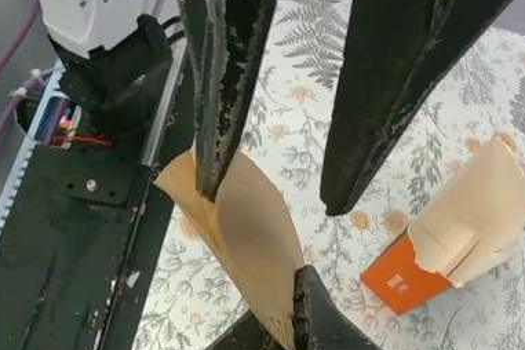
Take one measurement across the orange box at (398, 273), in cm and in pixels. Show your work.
Physical span ≈ 5.3 cm
Opposite edges: (381, 254), (424, 301)
Apparent span = √((424 − 381)² + (301 − 254)²) = 64 px
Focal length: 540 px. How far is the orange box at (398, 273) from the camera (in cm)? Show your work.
Distance from the camera = focal length × physical span / apparent span = 540 × 5.3 / 64 = 44.7 cm
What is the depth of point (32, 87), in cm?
56.1
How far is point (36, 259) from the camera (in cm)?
49.2
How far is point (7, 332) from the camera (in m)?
0.464
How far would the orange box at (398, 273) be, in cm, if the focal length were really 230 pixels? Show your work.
Distance from the camera = focal length × physical span / apparent span = 230 × 5.3 / 64 = 19.0 cm
